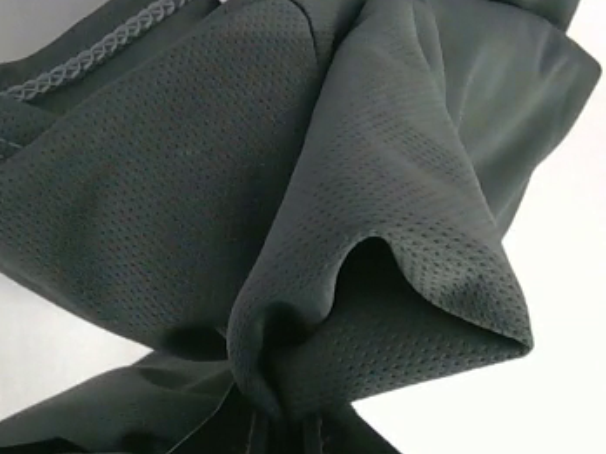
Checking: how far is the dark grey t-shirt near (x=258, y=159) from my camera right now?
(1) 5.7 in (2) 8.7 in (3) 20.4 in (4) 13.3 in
1
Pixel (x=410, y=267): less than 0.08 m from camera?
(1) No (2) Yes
1
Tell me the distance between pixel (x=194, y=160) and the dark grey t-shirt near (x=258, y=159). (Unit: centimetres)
1.3 cm
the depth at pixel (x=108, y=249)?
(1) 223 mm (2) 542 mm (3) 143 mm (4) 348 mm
3
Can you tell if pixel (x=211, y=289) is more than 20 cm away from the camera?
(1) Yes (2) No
2
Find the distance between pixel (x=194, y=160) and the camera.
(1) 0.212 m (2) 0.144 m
2
